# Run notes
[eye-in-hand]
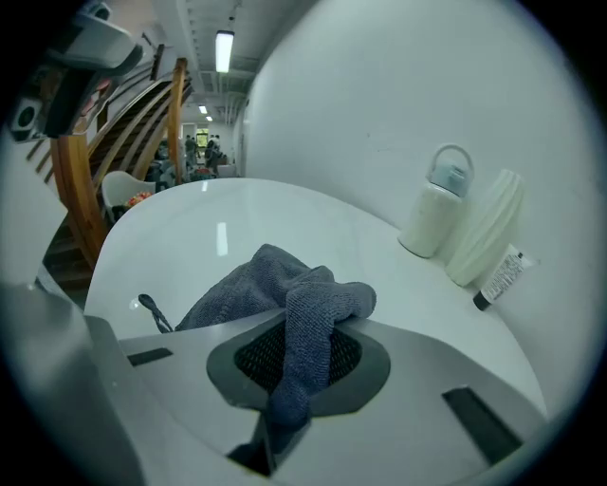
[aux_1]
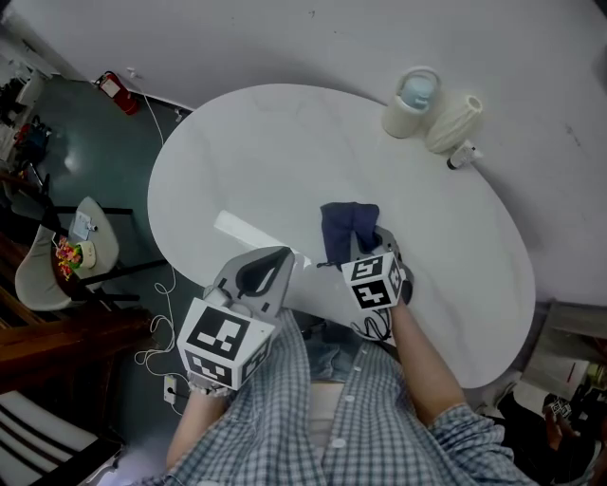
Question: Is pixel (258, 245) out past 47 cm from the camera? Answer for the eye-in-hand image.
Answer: No

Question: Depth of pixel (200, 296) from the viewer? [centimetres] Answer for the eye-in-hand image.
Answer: 11.4 cm

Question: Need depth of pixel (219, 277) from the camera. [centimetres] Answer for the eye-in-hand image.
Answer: 13.9 cm

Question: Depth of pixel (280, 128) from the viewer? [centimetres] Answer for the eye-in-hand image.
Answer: 90.8 cm

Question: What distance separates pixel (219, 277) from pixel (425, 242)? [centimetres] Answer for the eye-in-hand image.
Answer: 33.1 cm

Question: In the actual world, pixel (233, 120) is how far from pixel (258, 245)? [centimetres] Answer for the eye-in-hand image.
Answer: 483.9 cm

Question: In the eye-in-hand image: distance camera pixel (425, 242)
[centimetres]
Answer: 22.1 cm

